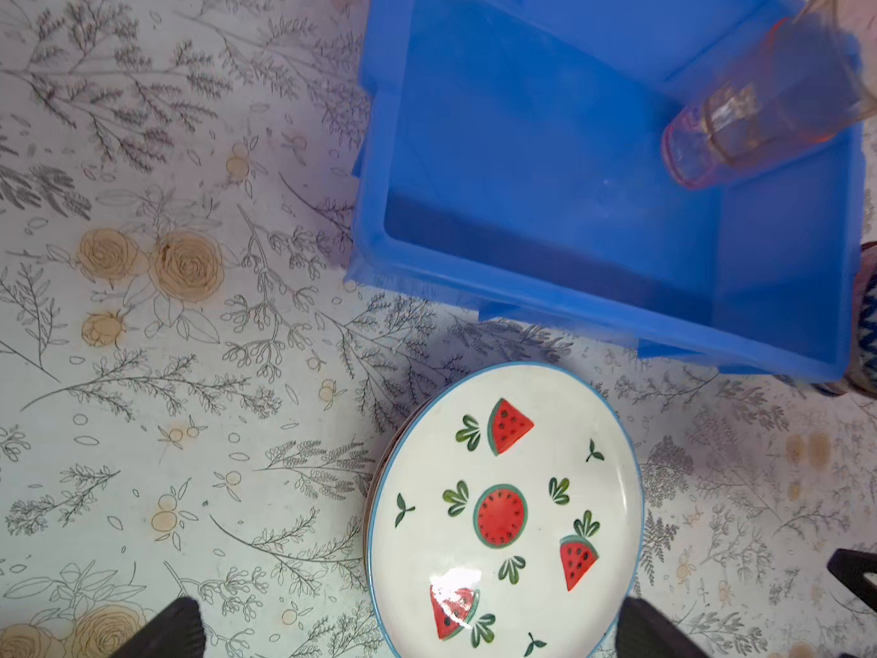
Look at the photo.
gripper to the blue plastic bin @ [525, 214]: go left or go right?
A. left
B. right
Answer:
B
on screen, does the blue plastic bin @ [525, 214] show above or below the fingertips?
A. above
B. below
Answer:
A
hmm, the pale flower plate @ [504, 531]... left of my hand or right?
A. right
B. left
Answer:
A
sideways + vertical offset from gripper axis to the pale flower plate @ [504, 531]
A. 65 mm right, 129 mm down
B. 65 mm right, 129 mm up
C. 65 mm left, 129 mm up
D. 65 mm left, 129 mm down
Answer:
A
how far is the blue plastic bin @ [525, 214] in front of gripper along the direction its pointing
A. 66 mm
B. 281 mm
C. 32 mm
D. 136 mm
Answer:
B
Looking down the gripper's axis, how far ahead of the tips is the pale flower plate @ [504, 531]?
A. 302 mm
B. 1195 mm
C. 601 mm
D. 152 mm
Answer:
D
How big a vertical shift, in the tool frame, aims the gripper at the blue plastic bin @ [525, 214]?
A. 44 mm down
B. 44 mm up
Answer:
B
